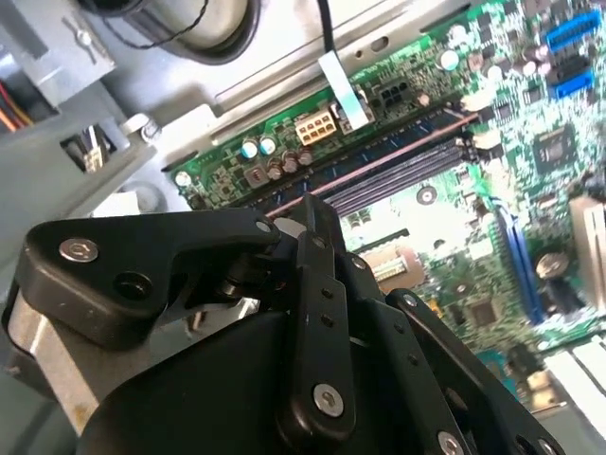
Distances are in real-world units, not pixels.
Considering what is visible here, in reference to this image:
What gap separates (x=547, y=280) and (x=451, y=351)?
18.7cm

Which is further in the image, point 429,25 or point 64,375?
point 429,25

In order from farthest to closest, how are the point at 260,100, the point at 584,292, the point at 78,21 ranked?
the point at 584,292 → the point at 260,100 → the point at 78,21

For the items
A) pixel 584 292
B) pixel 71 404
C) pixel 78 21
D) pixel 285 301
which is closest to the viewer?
pixel 71 404

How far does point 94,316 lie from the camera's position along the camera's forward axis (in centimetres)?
6.3

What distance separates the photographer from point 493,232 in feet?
0.753

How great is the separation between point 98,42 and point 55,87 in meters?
0.026

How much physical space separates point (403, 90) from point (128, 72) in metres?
0.141

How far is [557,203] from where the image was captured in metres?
0.220

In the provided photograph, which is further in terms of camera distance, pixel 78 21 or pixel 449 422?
pixel 78 21

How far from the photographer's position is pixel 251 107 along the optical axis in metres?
0.200

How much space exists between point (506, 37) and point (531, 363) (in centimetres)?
21.7

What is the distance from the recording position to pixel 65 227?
2.85 inches

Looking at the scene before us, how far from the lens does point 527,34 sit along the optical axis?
177mm

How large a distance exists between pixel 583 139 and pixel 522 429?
7.37 inches

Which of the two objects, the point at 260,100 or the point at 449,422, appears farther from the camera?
the point at 260,100

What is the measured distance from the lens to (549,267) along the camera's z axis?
0.776 feet

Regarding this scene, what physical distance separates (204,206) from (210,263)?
4.88 inches

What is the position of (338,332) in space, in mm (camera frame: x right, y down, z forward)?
(8, 22, 80)

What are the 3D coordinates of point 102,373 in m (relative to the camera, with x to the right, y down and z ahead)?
(-0.033, 0.024, 0.061)

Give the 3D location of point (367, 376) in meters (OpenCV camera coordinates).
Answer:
(0.014, 0.032, 0.081)

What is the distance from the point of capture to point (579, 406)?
24.3 cm

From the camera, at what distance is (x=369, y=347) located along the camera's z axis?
89 mm
